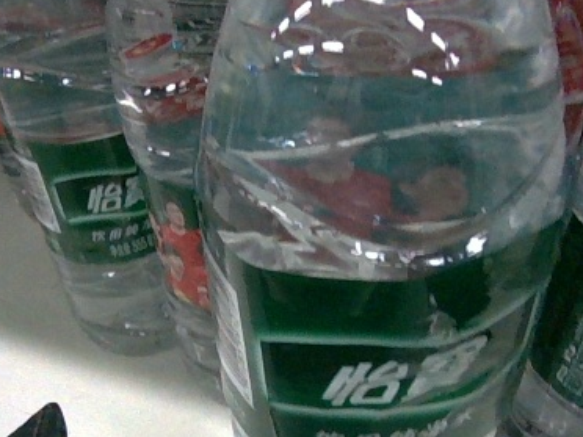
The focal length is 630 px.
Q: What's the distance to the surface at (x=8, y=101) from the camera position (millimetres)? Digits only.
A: 211
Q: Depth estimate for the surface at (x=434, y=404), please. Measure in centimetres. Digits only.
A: 10.3
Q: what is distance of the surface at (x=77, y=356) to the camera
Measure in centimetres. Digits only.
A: 28.1
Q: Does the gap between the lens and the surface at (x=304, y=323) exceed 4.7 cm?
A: Yes.
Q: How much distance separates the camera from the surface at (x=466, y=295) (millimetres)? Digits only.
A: 91
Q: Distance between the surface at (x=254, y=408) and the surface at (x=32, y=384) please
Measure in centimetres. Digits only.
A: 19.5
